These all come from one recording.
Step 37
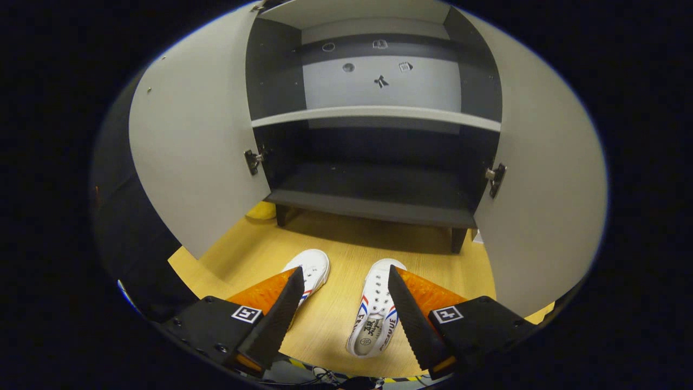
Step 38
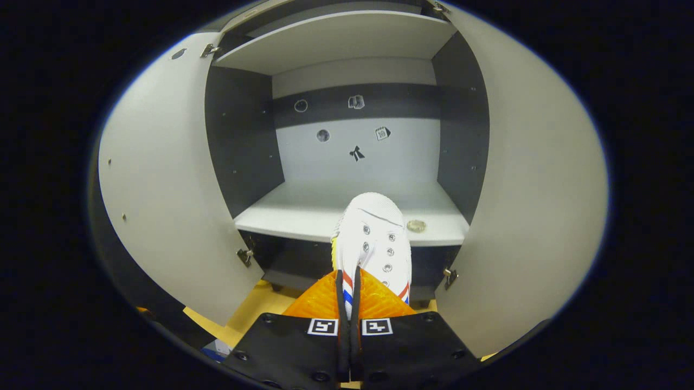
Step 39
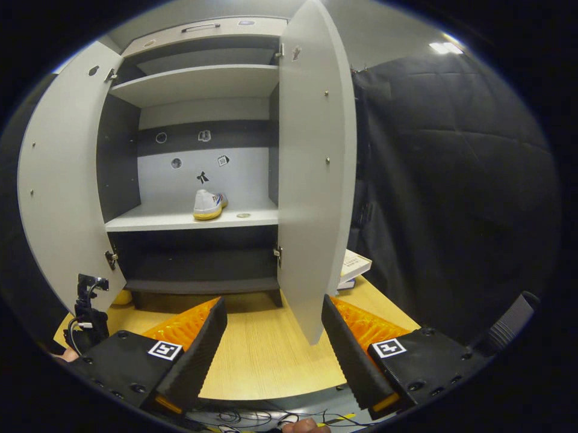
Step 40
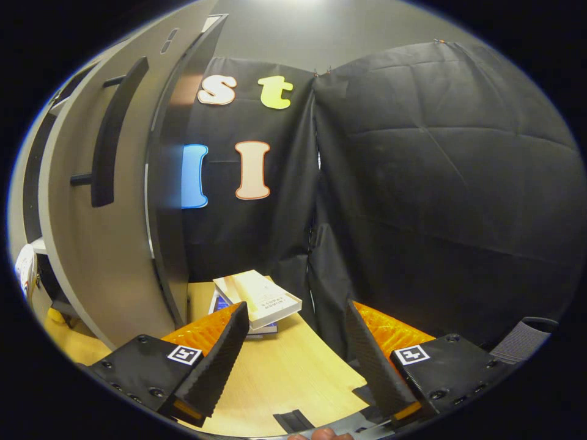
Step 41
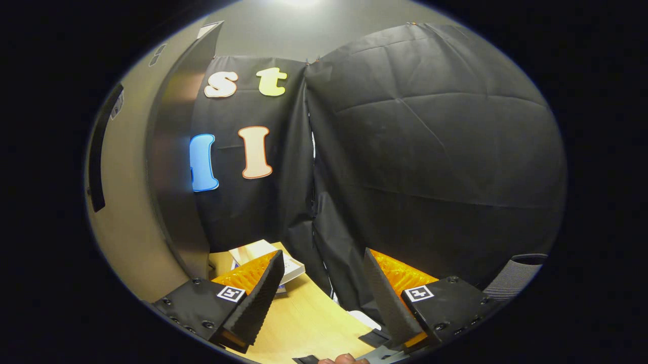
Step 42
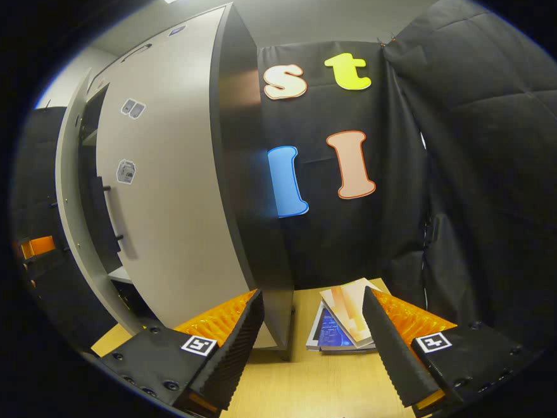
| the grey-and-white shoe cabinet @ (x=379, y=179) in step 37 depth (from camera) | 42.9 centimetres. |
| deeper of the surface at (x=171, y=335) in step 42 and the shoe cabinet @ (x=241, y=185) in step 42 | The shoe cabinet @ (x=241, y=185) in step 42. |
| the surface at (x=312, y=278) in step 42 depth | 82.0 centimetres. |
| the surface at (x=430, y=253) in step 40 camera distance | 46.7 centimetres. |
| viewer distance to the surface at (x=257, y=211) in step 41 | 79.3 centimetres. |
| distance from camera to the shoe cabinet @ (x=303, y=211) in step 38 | 36.3 centimetres. |
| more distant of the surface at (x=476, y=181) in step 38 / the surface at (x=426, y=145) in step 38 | The surface at (x=426, y=145) in step 38. |
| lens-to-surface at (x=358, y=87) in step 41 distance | 52.3 centimetres. |
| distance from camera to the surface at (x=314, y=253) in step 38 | 48.3 centimetres. |
